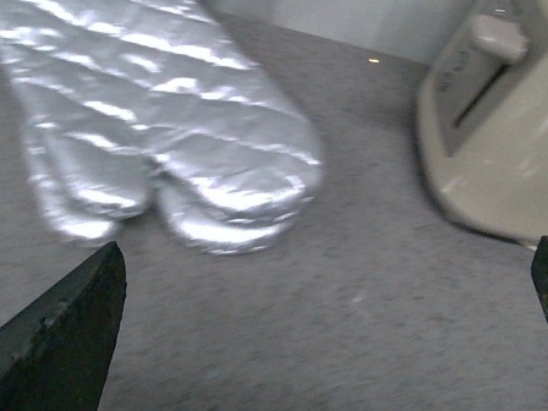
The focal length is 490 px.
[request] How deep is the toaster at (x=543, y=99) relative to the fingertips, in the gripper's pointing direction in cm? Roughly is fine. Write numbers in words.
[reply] Sixteen centimetres
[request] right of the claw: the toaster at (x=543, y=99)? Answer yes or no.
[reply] Yes
